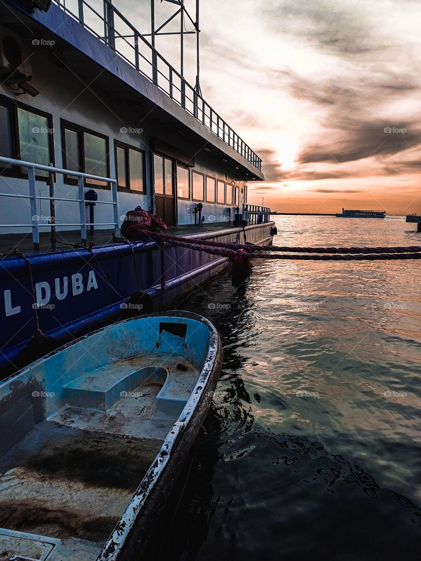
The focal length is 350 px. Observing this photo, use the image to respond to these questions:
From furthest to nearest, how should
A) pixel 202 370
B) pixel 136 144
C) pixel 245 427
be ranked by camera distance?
pixel 136 144 → pixel 245 427 → pixel 202 370

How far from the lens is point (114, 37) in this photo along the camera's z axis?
8.04 metres

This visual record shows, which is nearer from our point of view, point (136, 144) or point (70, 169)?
point (70, 169)

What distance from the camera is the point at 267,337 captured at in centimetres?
727

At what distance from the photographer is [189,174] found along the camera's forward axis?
642 inches

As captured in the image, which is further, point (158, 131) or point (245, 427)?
point (158, 131)

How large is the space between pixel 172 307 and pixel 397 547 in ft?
22.8

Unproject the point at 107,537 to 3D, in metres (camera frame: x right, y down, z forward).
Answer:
(-0.66, 1.64, 2.21)

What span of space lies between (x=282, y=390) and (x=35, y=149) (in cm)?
668

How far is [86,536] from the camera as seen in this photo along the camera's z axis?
2206mm

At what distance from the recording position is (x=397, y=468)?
139 inches

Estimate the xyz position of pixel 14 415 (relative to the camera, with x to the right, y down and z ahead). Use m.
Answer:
(-1.67, 1.15, 2.97)

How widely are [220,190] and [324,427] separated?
19773mm

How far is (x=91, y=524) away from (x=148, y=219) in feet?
18.4

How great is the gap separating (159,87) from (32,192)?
296 inches

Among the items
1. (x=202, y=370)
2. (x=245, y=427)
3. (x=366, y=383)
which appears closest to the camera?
(x=202, y=370)

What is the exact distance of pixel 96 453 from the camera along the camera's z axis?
2.95 metres

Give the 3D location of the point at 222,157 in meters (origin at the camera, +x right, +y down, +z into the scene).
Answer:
(0.66, -6.79, 19.22)

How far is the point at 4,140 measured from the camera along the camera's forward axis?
6.51 meters

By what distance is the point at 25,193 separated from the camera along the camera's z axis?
6.90 metres

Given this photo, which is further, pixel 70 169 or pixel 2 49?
pixel 70 169

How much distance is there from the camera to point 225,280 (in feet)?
45.5

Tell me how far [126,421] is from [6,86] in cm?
639
